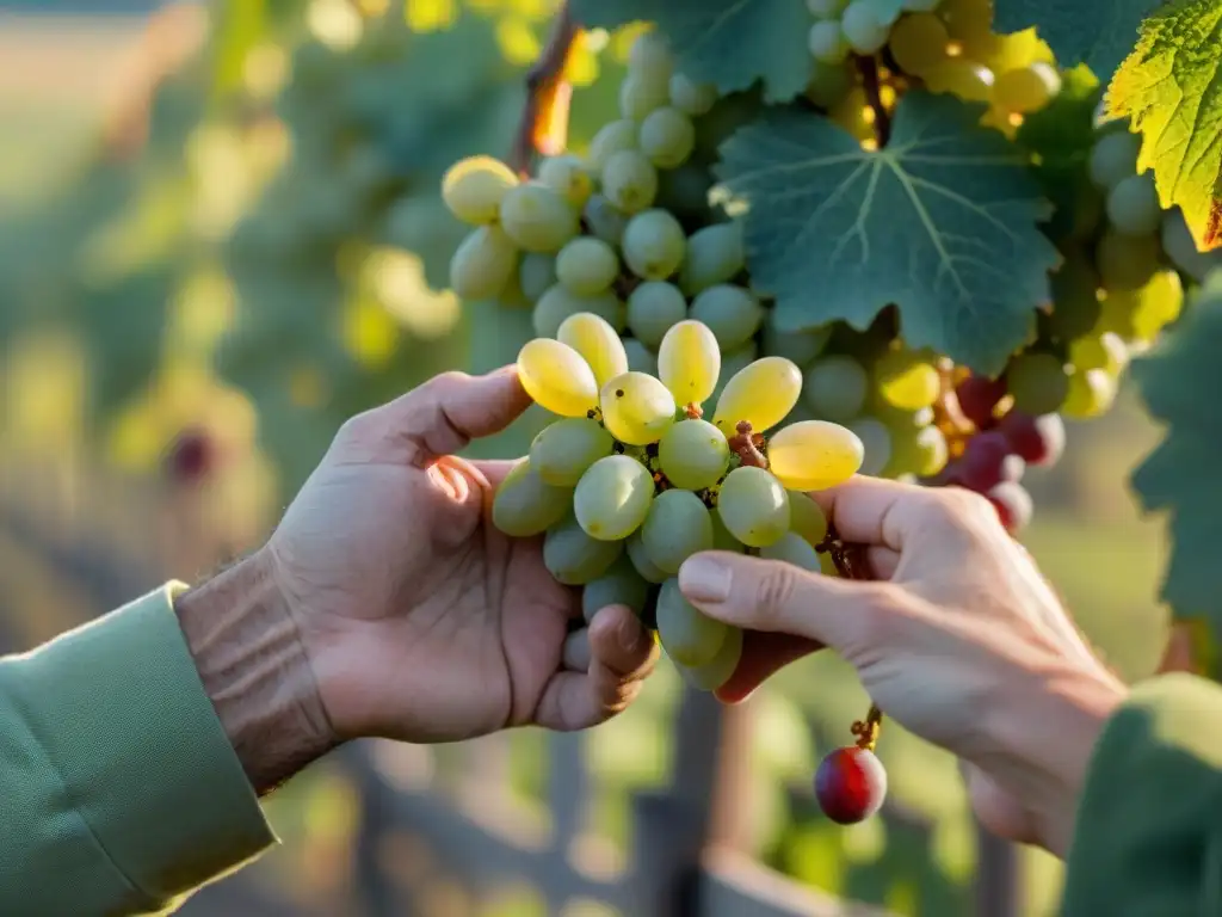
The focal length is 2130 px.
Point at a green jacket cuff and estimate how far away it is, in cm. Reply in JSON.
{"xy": [143, 749], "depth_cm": 70.1}
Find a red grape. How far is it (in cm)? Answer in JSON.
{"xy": [851, 785], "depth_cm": 61.9}
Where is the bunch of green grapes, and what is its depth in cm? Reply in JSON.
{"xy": [665, 477], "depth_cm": 62.2}
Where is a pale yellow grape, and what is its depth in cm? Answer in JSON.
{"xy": [814, 455], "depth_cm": 60.6}
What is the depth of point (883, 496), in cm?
62.6
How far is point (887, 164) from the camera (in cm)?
66.2
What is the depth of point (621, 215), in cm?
68.2
